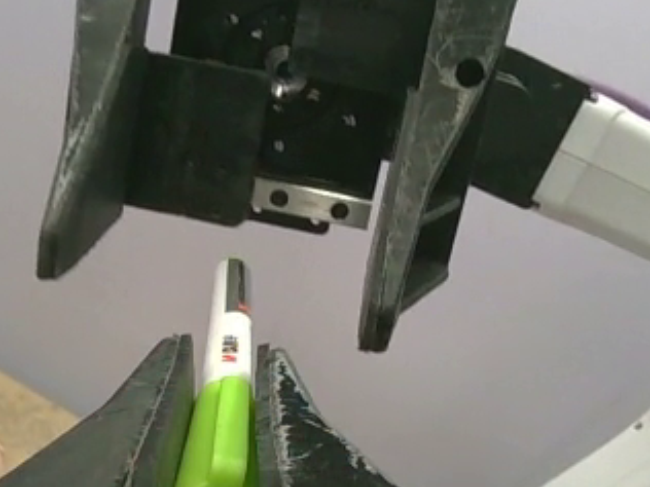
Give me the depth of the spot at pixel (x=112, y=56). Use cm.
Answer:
20.3
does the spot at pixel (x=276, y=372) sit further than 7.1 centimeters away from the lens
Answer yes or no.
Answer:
Yes.
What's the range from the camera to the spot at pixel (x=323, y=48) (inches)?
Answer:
9.3
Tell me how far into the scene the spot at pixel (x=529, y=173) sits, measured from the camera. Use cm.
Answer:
33.9
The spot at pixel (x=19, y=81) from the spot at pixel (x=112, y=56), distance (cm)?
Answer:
57.5
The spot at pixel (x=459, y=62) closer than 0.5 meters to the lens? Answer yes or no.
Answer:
Yes.
